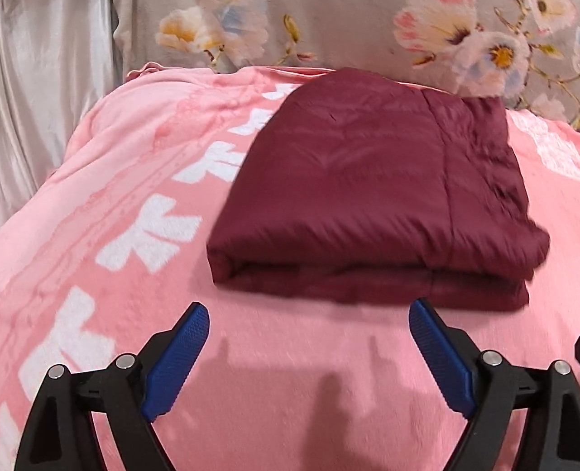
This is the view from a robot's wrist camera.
<question>Tell me the distance from the viewpoint to the spot at 420,172. Report lengths in millimetres. Roughly is fine. Digits only.</question>
<answer>158</answer>
<question>How far away from the viewer does the spot at 225,406 sit? Report lengths in millimetres. Roughly is fine. Digits only.</question>
<answer>137</answer>
<question>How far away does the spot at 364,332 sit from the point where this was shot? Report lengths in millimetres. Roughly is fine. Digits only.</question>
<answer>169</answer>
<question>Estimate the camera's range to the spot at 382,440. Report lengths in millimetres. Roughly is fine. Digits only.</question>
<answer>115</answer>
<question>Now determine: the spot at 186,14 or the spot at 453,442, which is farther from the camera?</question>
<answer>spot at 186,14</answer>
<question>distance between the spot at 382,440 and the spot at 186,14? Report lengths in millimetres. Roughly is fine. Digits only.</question>
<answer>769</answer>
